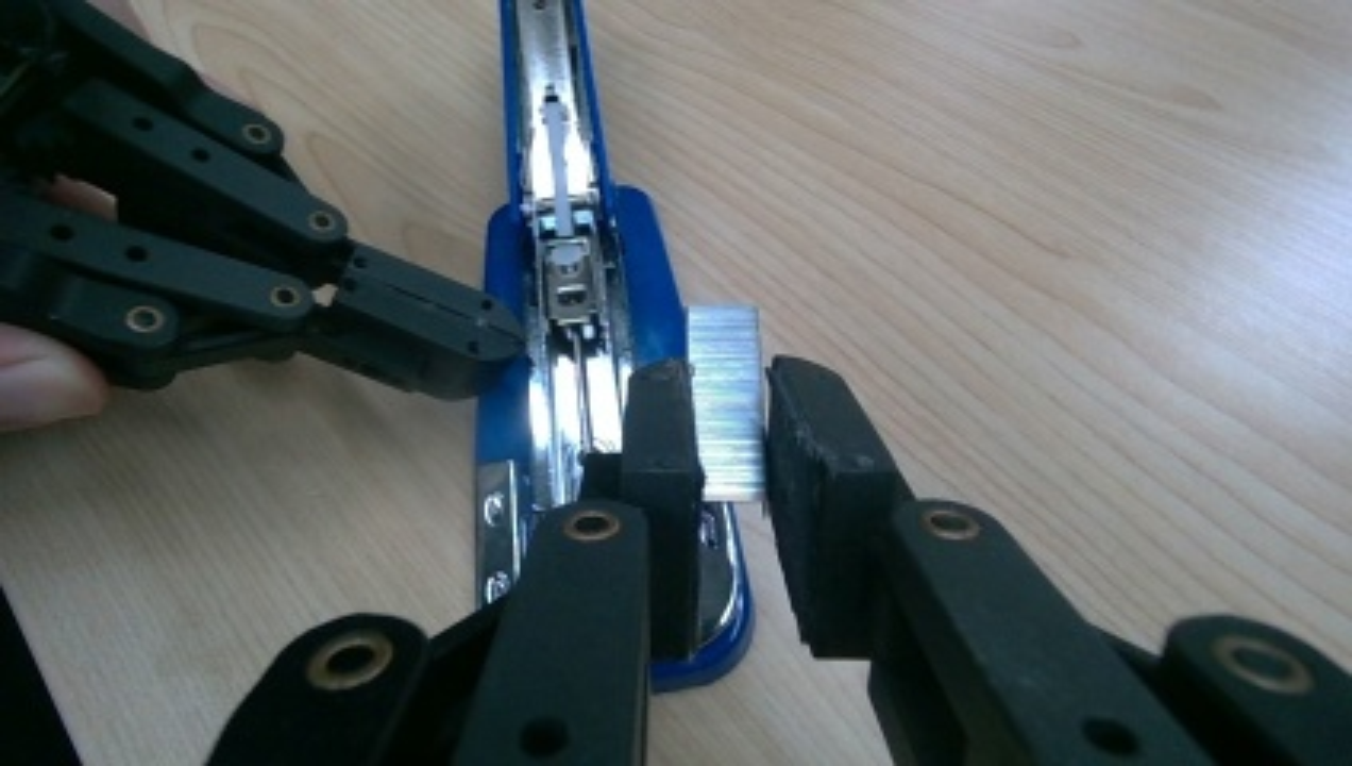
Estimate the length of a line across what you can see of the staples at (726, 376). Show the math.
True span ≈ 2.8 cm
Edges: (720, 304), (739, 501)
Span in pixels = √((739 − 720)² + (501 − 304)²) = 198 px
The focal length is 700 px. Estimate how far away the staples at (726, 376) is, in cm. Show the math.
Distance from the camera = focal length × true span / span in pixels = 700 × 2.8 / 198 = 9.9 cm
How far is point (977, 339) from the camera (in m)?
0.185
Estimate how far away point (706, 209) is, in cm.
21.2
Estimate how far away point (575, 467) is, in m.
0.143
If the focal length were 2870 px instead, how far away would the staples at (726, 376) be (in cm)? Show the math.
Distance from the camera = focal length × true span / span in pixels = 2870 × 2.8 / 198 = 40.6 cm
